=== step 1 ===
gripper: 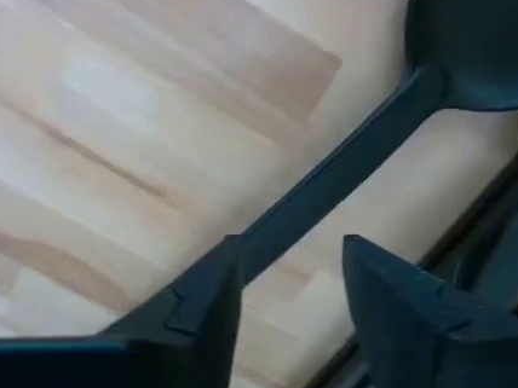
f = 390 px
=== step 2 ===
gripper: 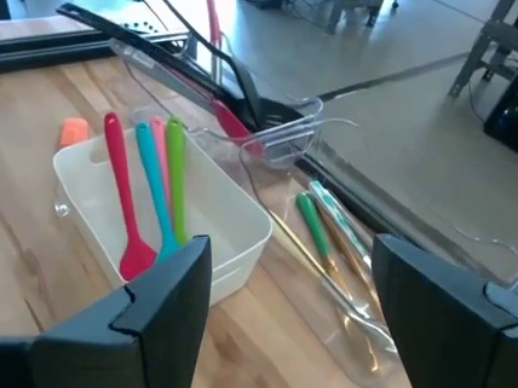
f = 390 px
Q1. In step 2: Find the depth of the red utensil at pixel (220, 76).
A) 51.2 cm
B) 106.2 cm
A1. A

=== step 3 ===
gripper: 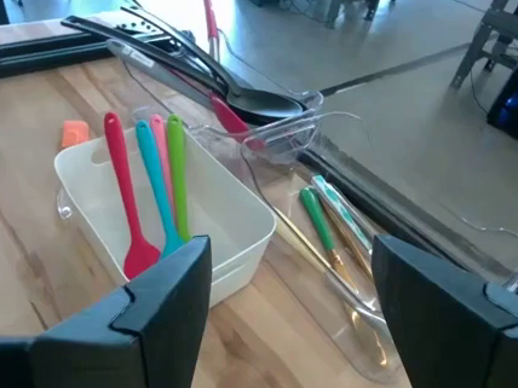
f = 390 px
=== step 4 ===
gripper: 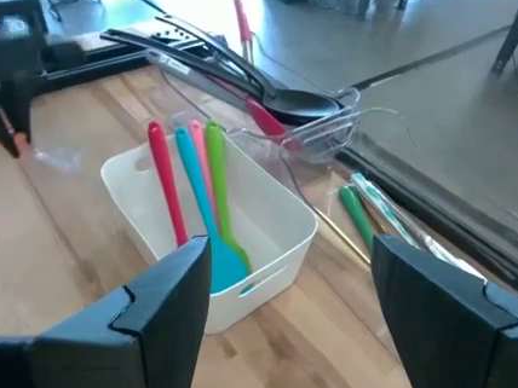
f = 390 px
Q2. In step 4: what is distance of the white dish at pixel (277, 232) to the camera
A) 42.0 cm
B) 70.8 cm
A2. A

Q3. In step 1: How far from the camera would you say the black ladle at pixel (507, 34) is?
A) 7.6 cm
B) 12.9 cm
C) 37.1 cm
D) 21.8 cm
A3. B

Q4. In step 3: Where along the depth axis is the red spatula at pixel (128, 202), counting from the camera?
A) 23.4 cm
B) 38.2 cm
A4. B

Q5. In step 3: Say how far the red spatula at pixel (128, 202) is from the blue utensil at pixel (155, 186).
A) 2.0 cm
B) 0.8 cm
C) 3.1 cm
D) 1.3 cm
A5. C

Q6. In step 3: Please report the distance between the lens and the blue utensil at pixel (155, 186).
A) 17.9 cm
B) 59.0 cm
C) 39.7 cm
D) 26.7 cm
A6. C

